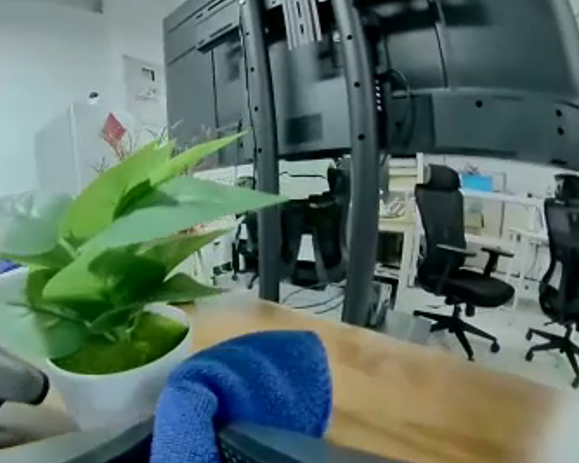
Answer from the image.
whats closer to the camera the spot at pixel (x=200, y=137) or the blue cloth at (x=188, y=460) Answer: blue cloth at (x=188, y=460)
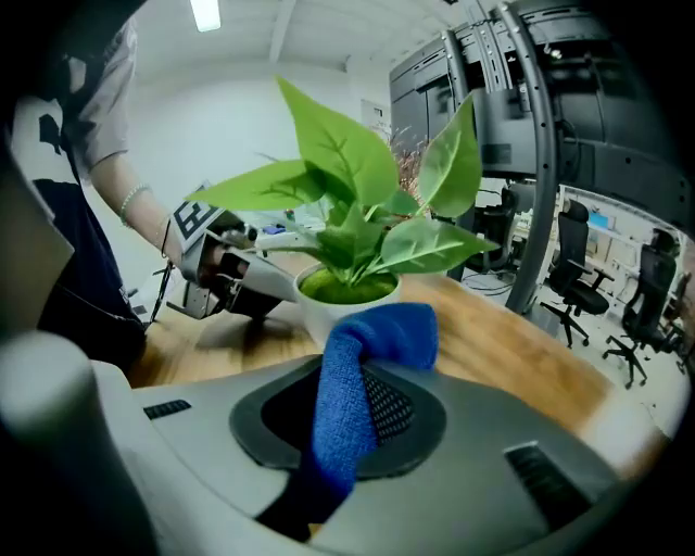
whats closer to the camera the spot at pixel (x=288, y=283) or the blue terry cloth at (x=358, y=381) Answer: blue terry cloth at (x=358, y=381)
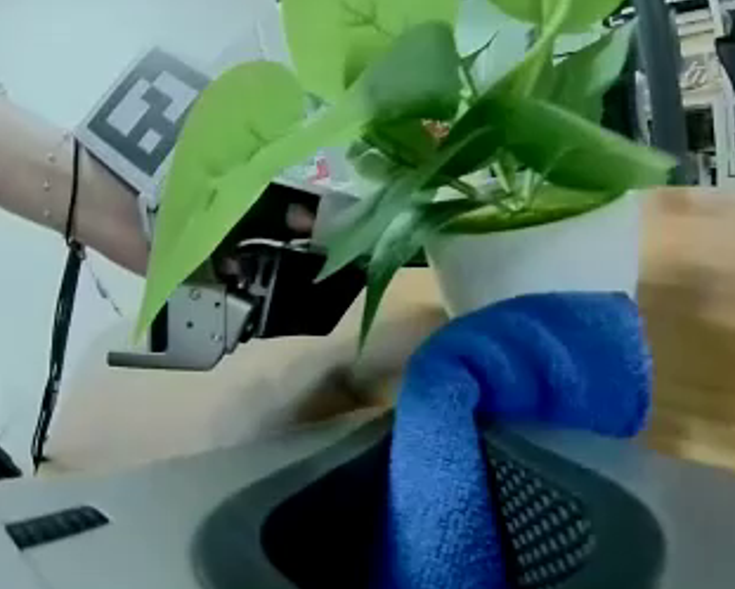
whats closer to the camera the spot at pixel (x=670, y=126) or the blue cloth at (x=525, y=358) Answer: blue cloth at (x=525, y=358)
